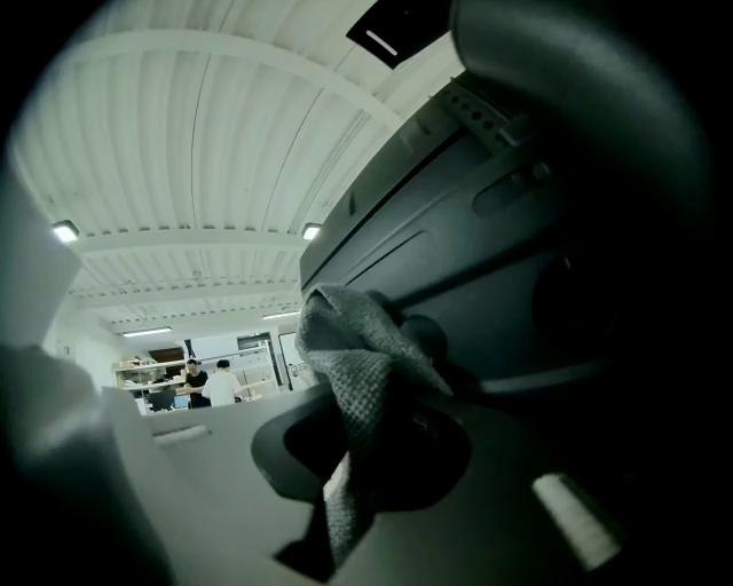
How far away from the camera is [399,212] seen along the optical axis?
184 millimetres

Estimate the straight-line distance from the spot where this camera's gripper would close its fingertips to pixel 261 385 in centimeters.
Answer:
463.6

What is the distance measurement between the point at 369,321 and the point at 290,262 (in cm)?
297.9

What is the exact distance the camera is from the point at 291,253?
8.179ft

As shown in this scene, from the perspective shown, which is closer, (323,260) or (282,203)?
(323,260)

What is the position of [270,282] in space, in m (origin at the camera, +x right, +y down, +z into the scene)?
(-1.926, -0.230, 3.144)

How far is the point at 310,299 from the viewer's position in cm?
10.8

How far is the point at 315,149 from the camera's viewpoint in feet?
3.787

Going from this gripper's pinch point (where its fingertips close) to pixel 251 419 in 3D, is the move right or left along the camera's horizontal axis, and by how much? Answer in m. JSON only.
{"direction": "left", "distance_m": 0.036}

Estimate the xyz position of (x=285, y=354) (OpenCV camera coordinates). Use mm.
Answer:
(-959, 706, 1836)

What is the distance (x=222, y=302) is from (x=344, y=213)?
4.224m

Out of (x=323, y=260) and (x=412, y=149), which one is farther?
(x=323, y=260)

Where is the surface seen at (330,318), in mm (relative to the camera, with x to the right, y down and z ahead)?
(-23, 15, 103)

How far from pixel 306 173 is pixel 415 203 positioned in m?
1.683

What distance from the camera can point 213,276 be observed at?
2198 millimetres

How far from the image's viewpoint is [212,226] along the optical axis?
4.640 feet

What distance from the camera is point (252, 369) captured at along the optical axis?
3506 millimetres

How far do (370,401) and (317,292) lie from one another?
7.1 cm

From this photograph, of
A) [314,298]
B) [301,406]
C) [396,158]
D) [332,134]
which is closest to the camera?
[301,406]

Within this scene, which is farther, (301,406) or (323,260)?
(323,260)

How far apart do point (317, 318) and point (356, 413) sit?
0.058 meters

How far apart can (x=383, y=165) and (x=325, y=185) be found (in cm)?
169.1

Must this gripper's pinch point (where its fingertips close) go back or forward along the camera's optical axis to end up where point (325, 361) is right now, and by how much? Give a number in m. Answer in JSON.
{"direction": "back", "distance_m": 0.025}

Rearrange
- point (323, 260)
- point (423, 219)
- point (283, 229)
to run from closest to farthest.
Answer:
1. point (423, 219)
2. point (323, 260)
3. point (283, 229)

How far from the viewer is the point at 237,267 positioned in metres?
2.275

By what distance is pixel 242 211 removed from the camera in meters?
1.445

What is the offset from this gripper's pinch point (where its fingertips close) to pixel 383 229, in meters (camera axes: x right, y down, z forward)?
(0.025, -0.132, 0.097)
